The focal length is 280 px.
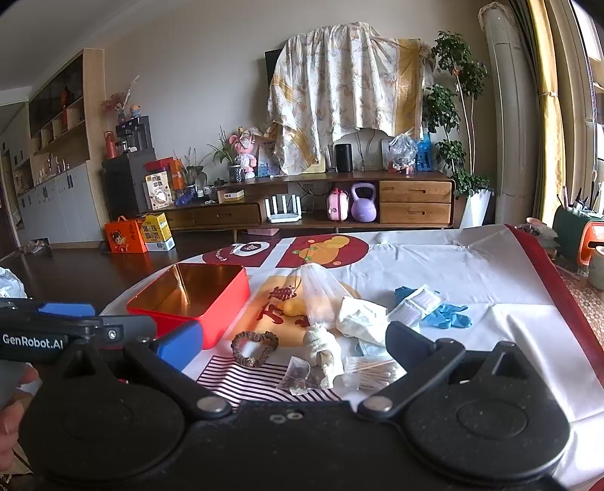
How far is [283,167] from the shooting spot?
6.738ft

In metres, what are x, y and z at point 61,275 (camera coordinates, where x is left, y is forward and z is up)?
(2.320, 2.067, -0.172)

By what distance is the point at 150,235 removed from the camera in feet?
7.247

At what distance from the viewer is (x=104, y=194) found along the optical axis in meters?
2.449

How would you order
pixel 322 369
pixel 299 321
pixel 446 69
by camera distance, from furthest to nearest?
pixel 446 69 > pixel 299 321 > pixel 322 369

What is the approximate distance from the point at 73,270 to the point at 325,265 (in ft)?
8.837

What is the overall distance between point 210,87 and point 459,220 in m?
2.218

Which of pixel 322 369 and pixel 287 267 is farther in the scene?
pixel 287 267

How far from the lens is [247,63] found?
185.0cm

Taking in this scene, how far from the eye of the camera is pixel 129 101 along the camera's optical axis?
2.174 m

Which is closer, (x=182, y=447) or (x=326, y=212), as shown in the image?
(x=182, y=447)

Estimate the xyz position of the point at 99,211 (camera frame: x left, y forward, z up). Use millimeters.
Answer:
(2099, 2447, 498)

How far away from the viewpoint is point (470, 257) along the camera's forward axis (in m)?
0.600

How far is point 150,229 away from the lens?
217.7 centimetres

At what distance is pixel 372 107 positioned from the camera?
170.2 cm

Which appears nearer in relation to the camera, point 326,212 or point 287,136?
point 287,136

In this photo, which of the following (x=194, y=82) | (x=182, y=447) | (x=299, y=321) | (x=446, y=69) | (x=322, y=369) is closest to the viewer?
(x=182, y=447)

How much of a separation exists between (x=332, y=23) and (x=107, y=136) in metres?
2.273

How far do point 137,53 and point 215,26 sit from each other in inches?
37.17

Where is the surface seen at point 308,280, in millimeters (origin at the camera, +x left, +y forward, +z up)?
(-22, 470, -38)

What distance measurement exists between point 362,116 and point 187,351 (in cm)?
201.9

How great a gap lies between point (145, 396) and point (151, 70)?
3000mm

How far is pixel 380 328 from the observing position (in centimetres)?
39.4
